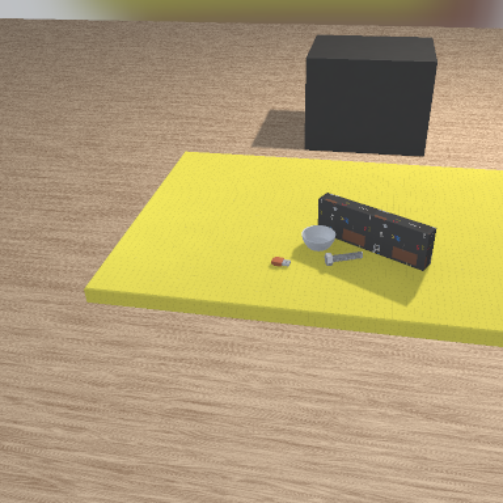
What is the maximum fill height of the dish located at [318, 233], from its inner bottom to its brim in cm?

1.9 cm

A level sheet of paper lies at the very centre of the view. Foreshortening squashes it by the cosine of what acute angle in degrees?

56 deg

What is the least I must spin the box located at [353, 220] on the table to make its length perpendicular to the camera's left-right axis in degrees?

49 deg

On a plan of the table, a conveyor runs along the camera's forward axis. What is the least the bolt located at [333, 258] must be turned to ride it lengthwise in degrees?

81 deg

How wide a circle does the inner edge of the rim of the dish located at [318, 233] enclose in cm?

5.4 cm

